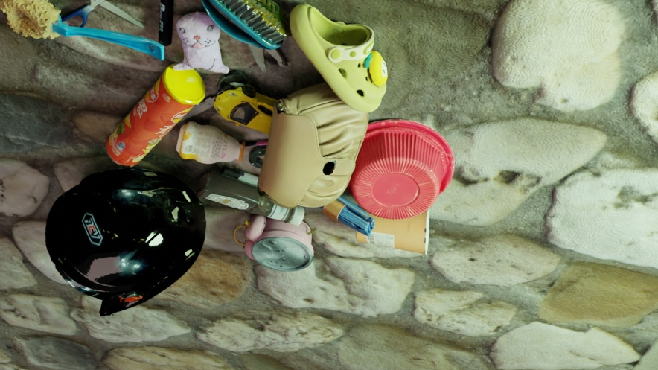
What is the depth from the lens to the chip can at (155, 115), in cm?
108.8
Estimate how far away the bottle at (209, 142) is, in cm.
111.9
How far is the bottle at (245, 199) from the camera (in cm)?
121.8
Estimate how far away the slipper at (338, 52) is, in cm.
92.4
